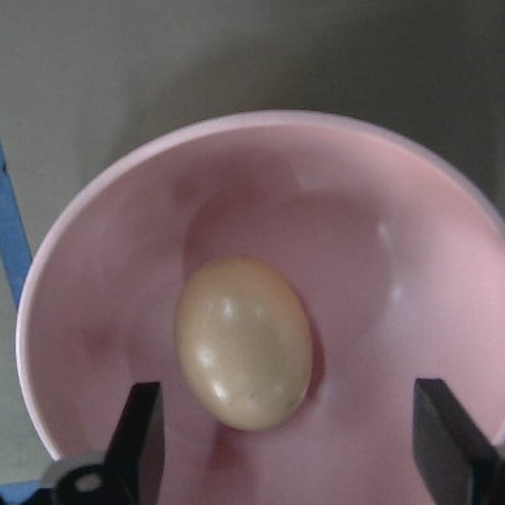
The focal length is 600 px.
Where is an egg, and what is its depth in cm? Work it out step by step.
Location: (242, 329)
Edge pixels: (244, 257), (244, 428)
Size in the image = 428 - 257 = 171 px
Physical size ≈ 5.3 cm
Distance = focal length · physical size / size in the image = 600 · 5.3 / 171 = 18.6 cm
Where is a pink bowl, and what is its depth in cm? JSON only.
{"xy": [405, 266], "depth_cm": 19.1}
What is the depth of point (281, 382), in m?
0.183
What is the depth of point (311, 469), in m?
0.196
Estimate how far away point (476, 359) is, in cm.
17.4
